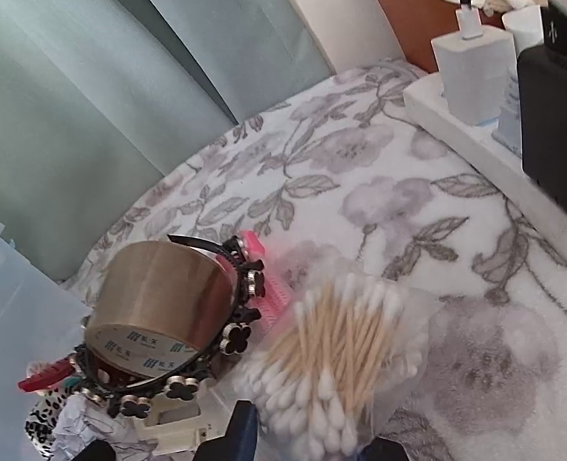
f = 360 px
If you stretched a string from the spot at pixel (353,324) straight to the floral blanket near (522,372), how long would it be? Measure in millimeters. A rough figure will do.
=> 77 mm
If I'm looking through this camera, how far away is the floral blanket near (522,372)? Measure in millimeters. A rough figure will do.
=> 114 mm
What's the depth to the spot at pixel (556,391)? Measure in millimeters. A rough figure will do.
=> 100 mm
How do the spot at pixel (418,86) and the spot at pixel (353,324) compare, which is closer to the camera?
=> The spot at pixel (353,324)
